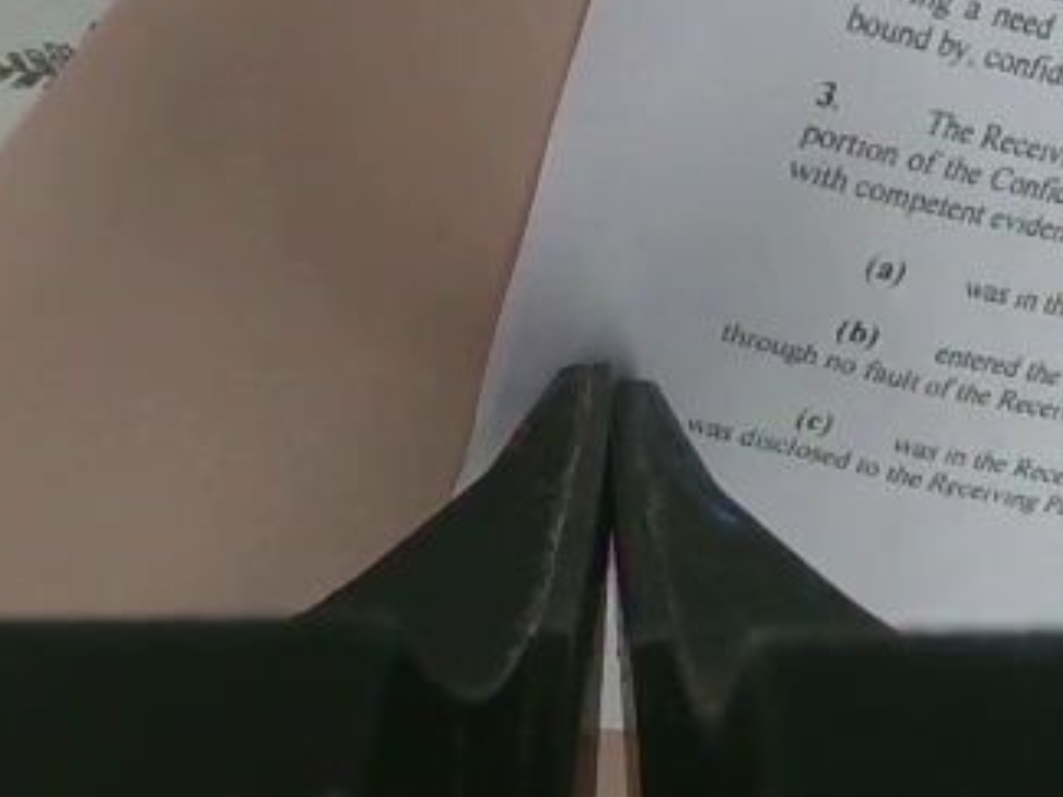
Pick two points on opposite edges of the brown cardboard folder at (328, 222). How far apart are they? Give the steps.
Physical size ≈ 5.1 cm
Edge pixels: (93, 39), (486, 345)
Apparent size = √((486 − 93)² + (345 − 39)²) = 498 px
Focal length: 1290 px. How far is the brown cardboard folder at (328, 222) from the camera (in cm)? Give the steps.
Depth = focal length × physical size / apparent size = 1290 × 5.1 / 498 = 13.2 cm
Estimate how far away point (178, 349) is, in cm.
14.1
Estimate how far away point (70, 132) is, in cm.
12.9
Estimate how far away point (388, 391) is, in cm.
14.5
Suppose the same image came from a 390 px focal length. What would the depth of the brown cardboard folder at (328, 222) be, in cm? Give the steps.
Depth = focal length × physical size / apparent size = 390 × 5.1 / 498 = 4.0 cm
